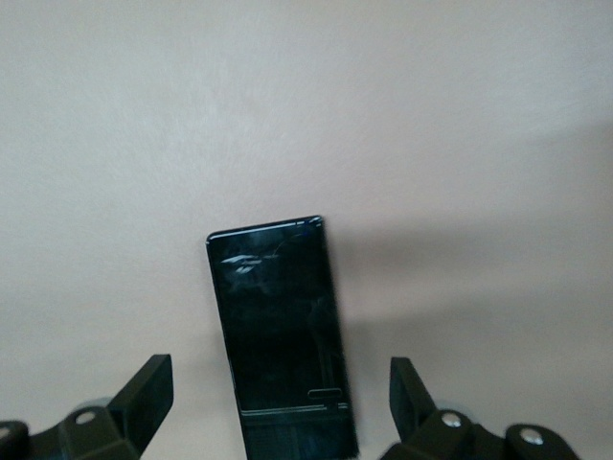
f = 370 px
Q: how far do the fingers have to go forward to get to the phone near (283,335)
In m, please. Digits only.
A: 0.069
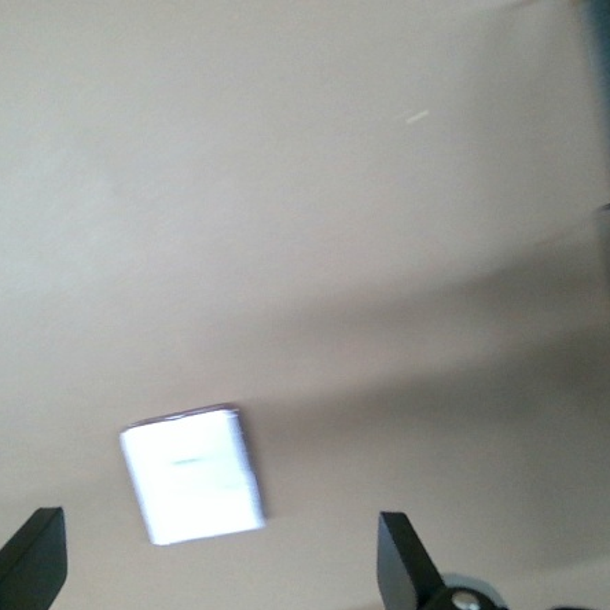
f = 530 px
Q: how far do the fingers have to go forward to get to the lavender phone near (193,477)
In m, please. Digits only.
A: 0.191
